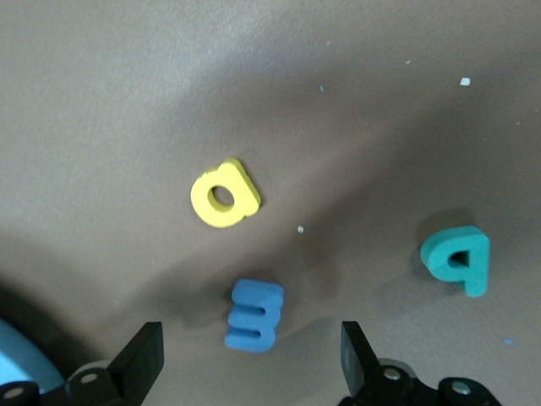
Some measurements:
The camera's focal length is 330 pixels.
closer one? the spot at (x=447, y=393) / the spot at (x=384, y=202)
Closer: the spot at (x=447, y=393)
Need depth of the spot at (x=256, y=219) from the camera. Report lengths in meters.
I'd say 0.144m.
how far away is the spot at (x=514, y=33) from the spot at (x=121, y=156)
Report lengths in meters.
I get 0.156m.
